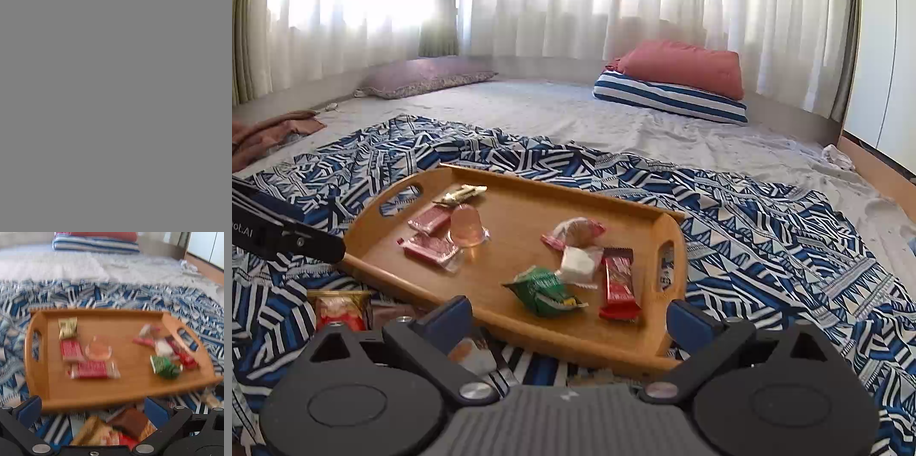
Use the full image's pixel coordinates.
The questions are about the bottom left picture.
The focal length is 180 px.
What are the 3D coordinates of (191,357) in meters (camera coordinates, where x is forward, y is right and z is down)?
(0.353, 0.171, 0.026)

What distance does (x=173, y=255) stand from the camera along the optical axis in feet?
5.572

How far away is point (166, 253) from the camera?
166.5cm

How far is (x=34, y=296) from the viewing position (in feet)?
1.493

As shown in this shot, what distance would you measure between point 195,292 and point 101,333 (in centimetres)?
62.4

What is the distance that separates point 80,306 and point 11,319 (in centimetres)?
19.0

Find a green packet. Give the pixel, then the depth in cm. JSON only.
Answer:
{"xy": [165, 365], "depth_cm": 30.3}

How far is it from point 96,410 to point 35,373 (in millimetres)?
106

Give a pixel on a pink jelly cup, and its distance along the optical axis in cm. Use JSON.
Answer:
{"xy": [98, 350], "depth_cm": 33.2}

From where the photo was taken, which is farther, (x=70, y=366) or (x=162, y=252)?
(x=162, y=252)

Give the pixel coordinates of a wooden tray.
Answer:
(131, 390)

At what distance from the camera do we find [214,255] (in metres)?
1.148

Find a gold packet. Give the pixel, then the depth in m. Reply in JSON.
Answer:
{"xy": [67, 327], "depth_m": 0.353}

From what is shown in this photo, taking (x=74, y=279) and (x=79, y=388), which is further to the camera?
(x=74, y=279)

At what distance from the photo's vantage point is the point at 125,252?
1.233 meters

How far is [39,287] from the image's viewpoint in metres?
0.518

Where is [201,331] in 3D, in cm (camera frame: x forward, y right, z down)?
(48.6, 27.1, -4.0)

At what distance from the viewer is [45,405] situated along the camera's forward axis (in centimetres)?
20.9

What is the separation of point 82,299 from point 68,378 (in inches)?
11.85

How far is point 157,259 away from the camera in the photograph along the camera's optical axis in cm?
131.9

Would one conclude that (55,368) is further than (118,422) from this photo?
Yes
